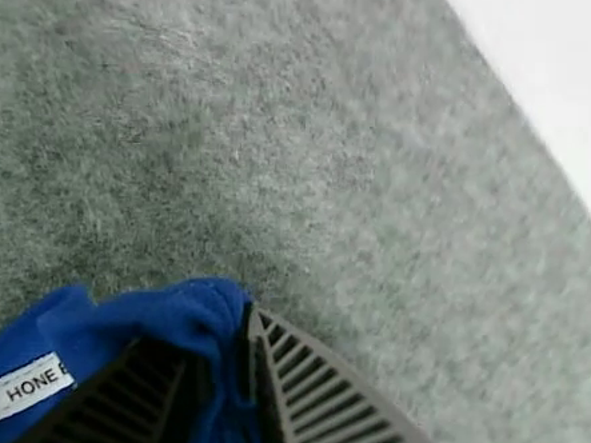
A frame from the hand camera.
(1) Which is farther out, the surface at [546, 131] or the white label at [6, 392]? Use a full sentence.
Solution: Comparing how far the surface at [546, 131] and the white label at [6, 392] are from the camera, the farther is the surface at [546, 131].
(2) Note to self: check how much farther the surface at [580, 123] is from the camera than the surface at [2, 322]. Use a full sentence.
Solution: Compared with the surface at [2, 322], the surface at [580, 123] is farther from the lens by 4.7 in.
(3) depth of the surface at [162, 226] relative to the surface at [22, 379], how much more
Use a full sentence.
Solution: Taking the surface at [22, 379] as the reference, the surface at [162, 226] is farther away by 2.2 in.
